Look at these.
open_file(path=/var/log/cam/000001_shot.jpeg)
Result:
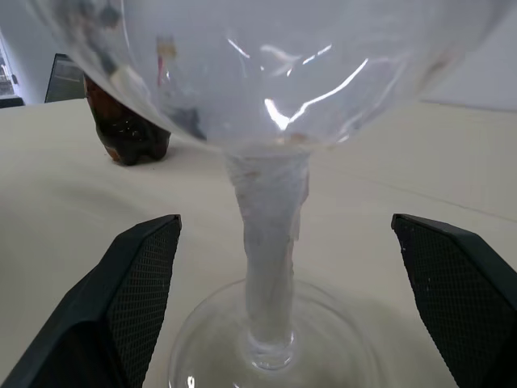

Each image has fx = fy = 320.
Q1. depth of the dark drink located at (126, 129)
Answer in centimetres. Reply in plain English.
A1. In this image, the depth of the dark drink located at (126, 129) is roughly 27.8 cm.

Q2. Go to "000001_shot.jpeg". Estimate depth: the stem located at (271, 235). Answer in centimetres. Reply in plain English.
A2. The stem located at (271, 235) has a depth from the camera of 9.0 cm.

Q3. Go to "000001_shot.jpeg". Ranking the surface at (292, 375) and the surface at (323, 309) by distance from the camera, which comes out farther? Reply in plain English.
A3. Comparing the surface at (292, 375) with the surface at (323, 309), the object at greater depth is the surface at (323, 309).

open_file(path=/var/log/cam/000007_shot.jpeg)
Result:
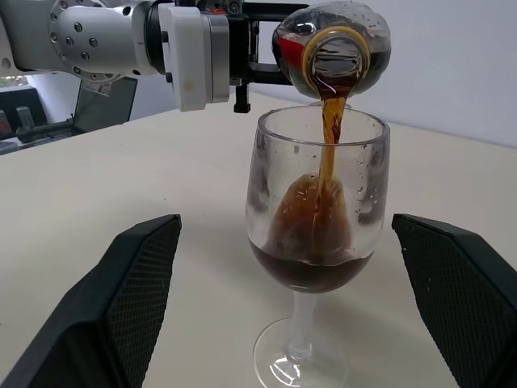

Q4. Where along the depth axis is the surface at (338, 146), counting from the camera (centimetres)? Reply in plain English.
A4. Along the camera's viewing axis, the surface at (338, 146) is 14.4 cm out.

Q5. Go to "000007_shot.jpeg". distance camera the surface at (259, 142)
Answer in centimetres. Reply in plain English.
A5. The depth of the surface at (259, 142) is 16.4 cm.

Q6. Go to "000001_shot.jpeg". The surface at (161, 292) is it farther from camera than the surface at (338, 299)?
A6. no

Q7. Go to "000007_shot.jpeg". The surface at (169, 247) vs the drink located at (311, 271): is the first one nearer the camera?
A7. yes

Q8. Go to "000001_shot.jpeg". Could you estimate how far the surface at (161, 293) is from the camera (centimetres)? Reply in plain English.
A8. In camera coordinates, the surface at (161, 293) has a depth of 8.1 cm.

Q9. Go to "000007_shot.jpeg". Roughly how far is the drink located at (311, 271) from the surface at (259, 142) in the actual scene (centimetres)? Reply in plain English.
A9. The drink located at (311, 271) and the surface at (259, 142) sit about 7.2 cm from each other.

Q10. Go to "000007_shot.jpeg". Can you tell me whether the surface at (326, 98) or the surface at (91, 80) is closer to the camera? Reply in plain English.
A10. Of the surface at (91, 80) and the surface at (326, 98), the one nearer the lens is the surface at (326, 98).

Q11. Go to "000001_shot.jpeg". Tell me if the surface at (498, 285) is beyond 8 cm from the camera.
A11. no

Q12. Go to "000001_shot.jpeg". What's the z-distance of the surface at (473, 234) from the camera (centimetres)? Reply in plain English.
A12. The estimated depth of the surface at (473, 234) from the camera is 7.4 cm.

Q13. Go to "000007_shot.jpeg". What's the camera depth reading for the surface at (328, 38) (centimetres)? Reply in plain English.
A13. The picture puts the surface at (328, 38) at a depth of 14.0 cm.

